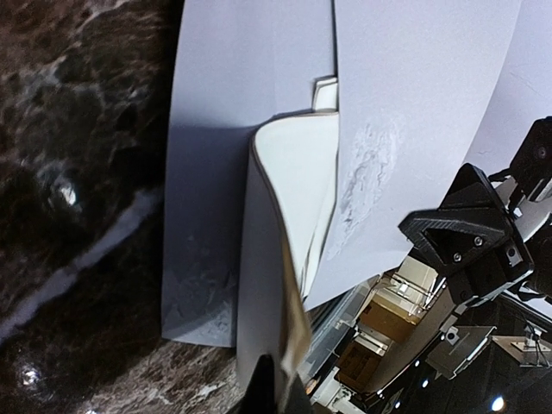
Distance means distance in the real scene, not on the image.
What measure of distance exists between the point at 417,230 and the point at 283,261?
0.462 feet

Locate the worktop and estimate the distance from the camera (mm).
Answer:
[78,172], 43 mm

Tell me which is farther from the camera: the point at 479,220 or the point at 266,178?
the point at 479,220

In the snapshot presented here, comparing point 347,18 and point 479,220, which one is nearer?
point 347,18

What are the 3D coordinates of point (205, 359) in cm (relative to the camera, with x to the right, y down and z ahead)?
(-2.8, 6.6, 11.7)

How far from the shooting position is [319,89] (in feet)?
0.25

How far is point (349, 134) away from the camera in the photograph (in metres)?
0.10

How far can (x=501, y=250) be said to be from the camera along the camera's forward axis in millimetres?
171

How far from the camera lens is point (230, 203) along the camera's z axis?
0.08 metres

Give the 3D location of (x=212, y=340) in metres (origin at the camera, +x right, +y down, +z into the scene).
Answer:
(-0.022, 0.052, 0.107)

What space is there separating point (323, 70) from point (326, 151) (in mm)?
28

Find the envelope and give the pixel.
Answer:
(414,95)

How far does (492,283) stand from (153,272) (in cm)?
22.7

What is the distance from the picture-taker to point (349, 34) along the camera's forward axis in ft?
0.22

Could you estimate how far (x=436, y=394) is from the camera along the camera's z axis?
12.208 feet

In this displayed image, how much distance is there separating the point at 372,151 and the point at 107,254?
9.6cm

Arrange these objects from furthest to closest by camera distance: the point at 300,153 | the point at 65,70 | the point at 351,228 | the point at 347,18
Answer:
the point at 351,228 > the point at 300,153 > the point at 347,18 > the point at 65,70

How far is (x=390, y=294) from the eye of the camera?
515.6 centimetres

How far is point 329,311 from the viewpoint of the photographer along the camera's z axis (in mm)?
317

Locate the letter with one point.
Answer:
[285,224]
